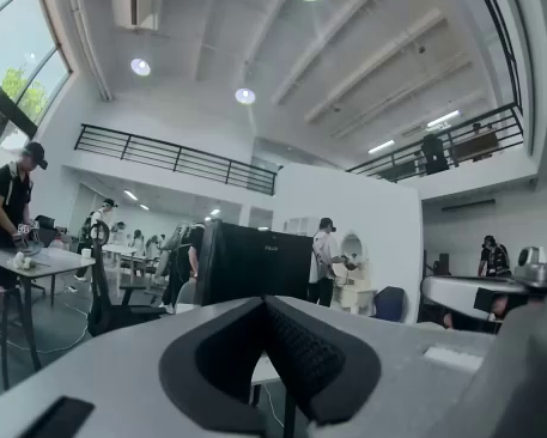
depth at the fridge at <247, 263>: 63.5 centimetres
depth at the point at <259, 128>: 561.0 centimetres
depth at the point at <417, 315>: 175.9 centimetres
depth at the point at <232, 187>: 513.6 centimetres
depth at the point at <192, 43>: 326.7 centimetres
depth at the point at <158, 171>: 429.6 centimetres
